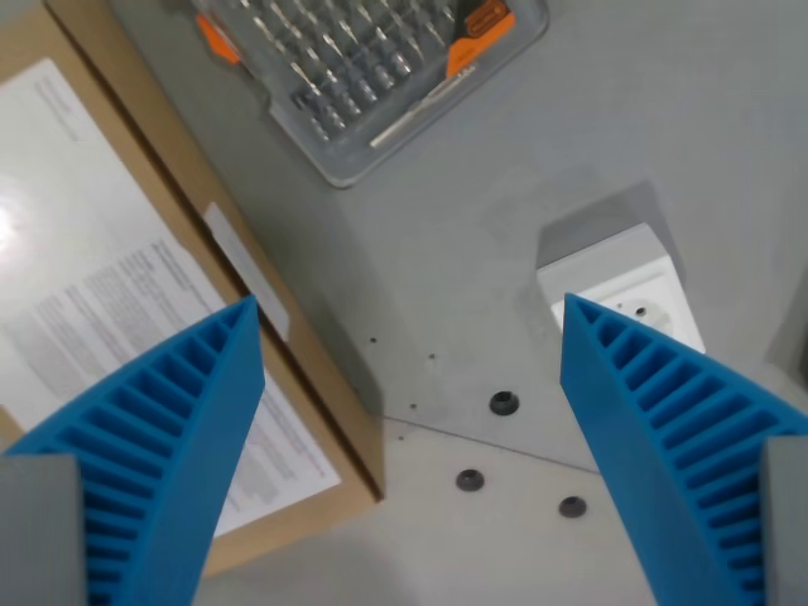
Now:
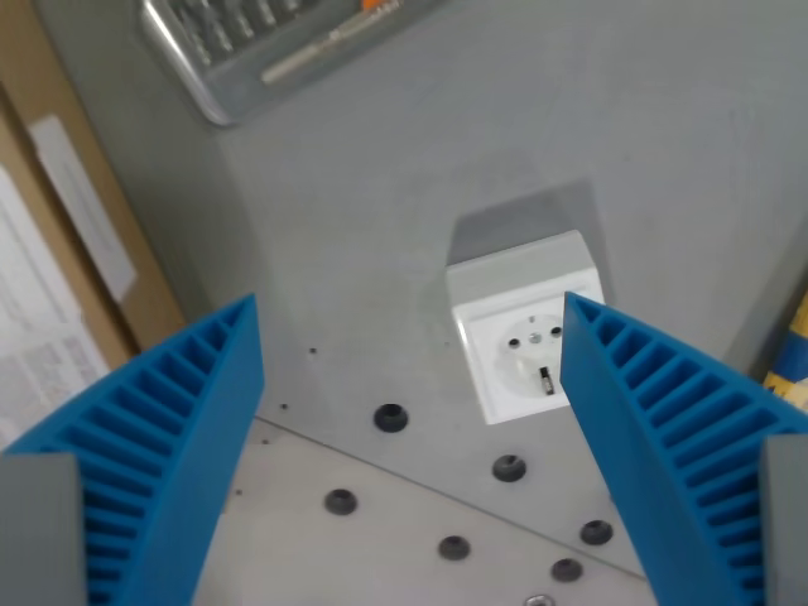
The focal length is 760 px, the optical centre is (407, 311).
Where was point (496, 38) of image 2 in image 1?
[556, 78]
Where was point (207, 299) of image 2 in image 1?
[340, 327]
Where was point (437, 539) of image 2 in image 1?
[556, 502]
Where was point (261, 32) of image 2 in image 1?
[366, 108]
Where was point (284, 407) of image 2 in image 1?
[413, 406]
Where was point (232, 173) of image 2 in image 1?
[350, 222]
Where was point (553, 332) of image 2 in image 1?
[638, 312]
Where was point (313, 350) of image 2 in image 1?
[432, 356]
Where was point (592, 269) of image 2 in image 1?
[666, 256]
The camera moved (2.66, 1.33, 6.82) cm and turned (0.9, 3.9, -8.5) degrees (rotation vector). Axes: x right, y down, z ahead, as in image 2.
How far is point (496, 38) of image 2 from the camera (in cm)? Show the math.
Match in image 1: (556, 78)
Lens distortion: small
With the camera's turn undone = (556, 78) rotated by (-0.9, -3.9, 8.5) degrees = (534, 114)
Parallax in y = 114 - 38 = 76 px
Pixels from centre = 114 - 311 = -197 px
Depth = (focal length × move down - pixels from centre × move ahead) / parallax = (760 × 1.33 - (-197) × 6.82) / 76 = (1010.8 - (-1343.54)) / 76 = 2354.34 / 76 = 31.0 cm
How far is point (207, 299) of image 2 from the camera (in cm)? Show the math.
Match in image 1: (340, 327)
Lens distortion: small
With the camera's turn undone = (340, 327) rotated by (-0.9, -3.9, 8.5) degrees = (285, 325)
Parallax in x = 285 - 207 = 78 px
Pixels from centre = 285 - 407 = -122 px
Depth = (focal length × move right - pixels from centre × move ahead) / parallax = (760 × 2.66 - (-122) × 6.82) / 78 = (2021.6 - (-832.04)) / 78 = 2853.64 / 78 = 36.6 cm
